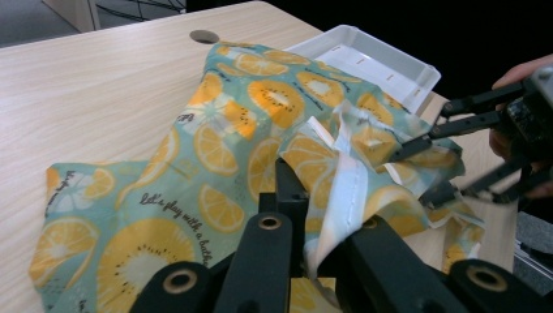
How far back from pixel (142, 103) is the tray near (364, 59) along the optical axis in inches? 8.8 inches.
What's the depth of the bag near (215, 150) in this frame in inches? 7.7 inches.
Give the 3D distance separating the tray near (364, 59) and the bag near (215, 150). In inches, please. 18.3 inches.
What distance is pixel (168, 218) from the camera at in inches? 6.7 inches.
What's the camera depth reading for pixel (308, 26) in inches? 26.1 inches.
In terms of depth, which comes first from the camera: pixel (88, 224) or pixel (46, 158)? Pixel (88, 224).
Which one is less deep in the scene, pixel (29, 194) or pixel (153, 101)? Pixel (29, 194).
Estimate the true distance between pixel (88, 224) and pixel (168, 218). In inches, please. 3.1 inches.
